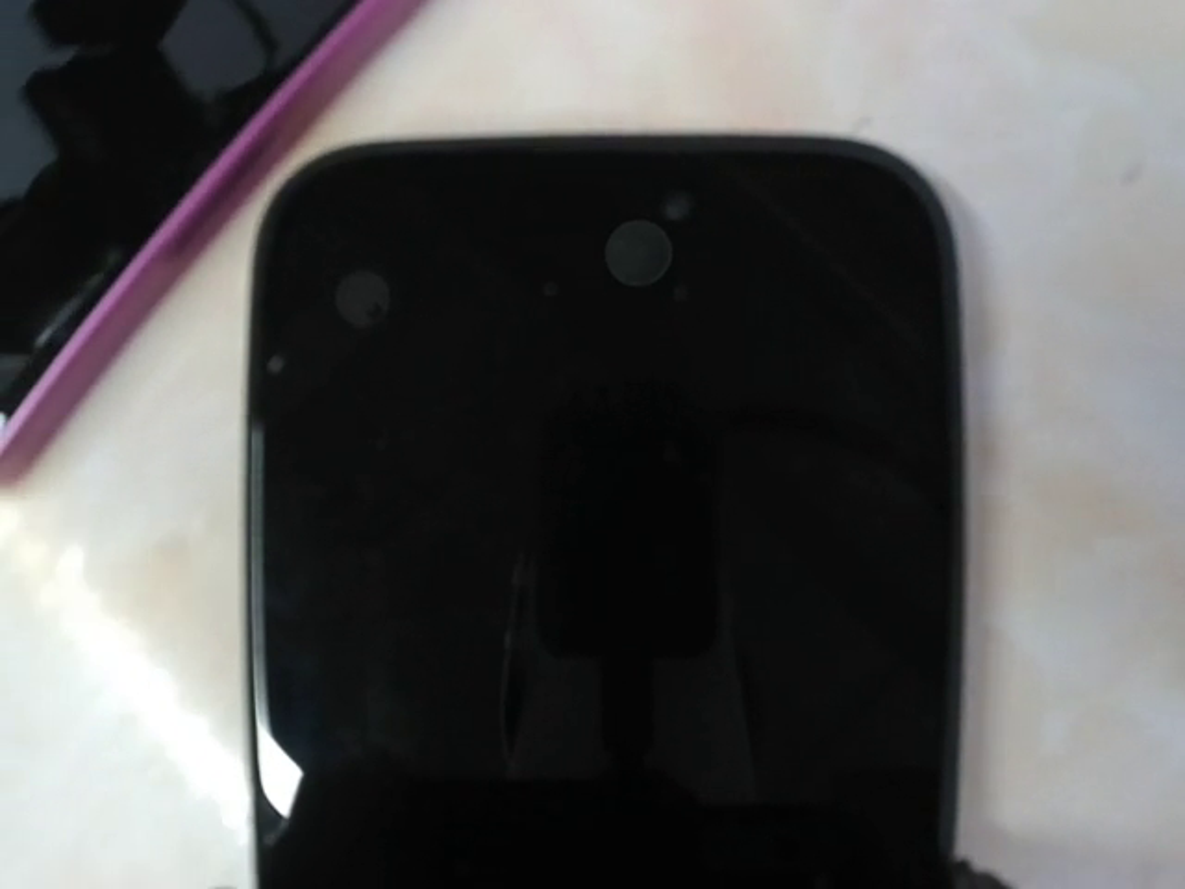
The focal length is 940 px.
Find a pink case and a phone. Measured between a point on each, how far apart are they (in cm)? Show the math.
Pink case: pixel (80, 365), depth ≈ 9.7 cm
Phone: pixel (606, 426), depth ≈ 9.0 cm
Offset across the image ≈ 5.8 cm
Depth offset = 9.7 - 9.0 = 0.7 cm
Straight-line distance = √(offset across the image² + depth offset²) = √(5.8² + 0.7²) = 5.8 cm
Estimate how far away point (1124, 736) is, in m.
0.096
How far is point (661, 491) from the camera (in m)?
0.089
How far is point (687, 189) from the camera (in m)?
0.090
